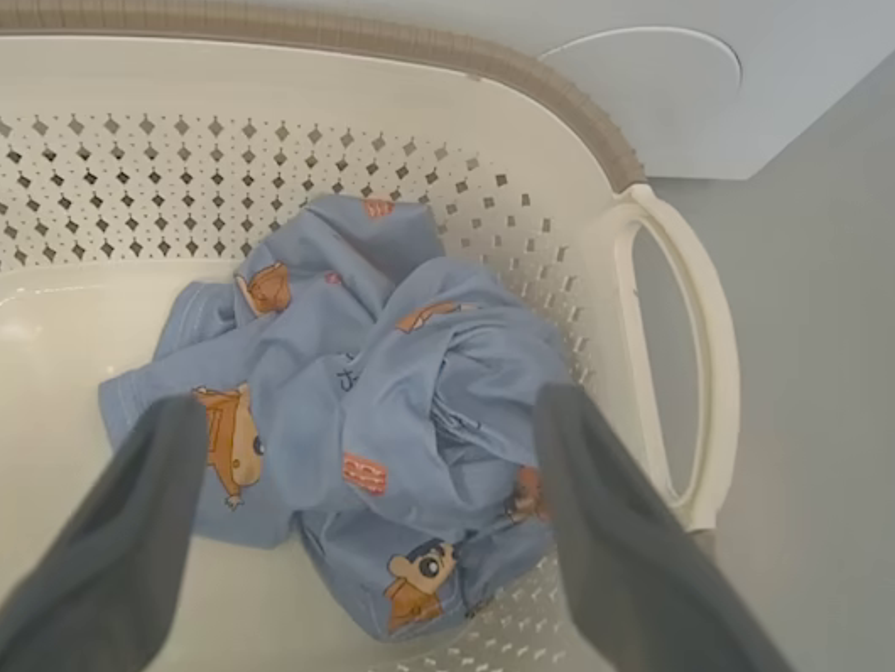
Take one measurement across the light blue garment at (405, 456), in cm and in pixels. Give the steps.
Actual size ≈ 17.0 cm
Opposite edges: (219, 283), (526, 570)
Size in the image = sqrt((526 - 219)^2 + (570 - 283)^2) = 420 px
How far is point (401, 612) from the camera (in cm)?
29.5
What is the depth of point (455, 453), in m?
0.26
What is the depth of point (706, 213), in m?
0.44
